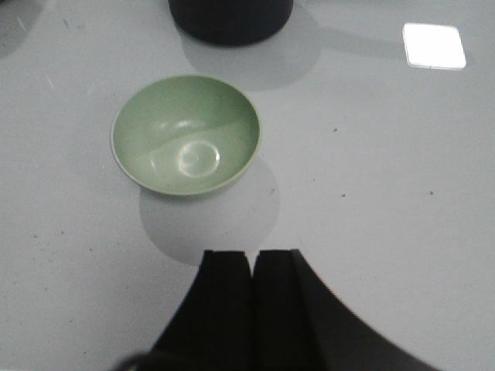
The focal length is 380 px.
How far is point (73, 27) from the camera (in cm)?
48.0
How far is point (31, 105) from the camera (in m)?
0.420
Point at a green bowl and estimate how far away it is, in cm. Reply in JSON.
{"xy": [186, 136], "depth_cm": 41.3}
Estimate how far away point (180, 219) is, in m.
0.365
